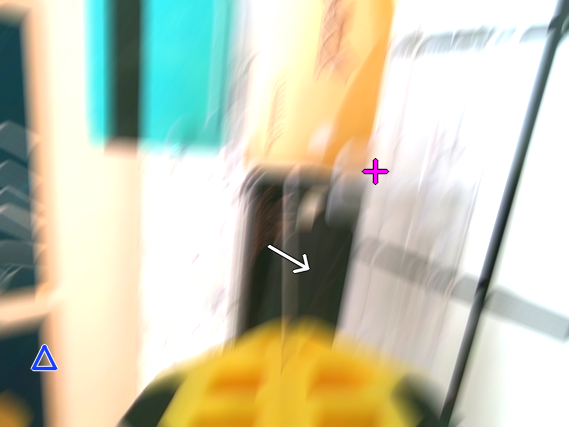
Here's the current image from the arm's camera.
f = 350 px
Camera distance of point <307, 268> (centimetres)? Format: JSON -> {"result_cm": 14.8}
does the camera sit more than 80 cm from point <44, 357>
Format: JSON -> {"result": false}
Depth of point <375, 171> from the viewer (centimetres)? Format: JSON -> {"result_cm": 17.8}
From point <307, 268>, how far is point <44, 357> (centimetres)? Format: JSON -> {"result_cm": 46.8}
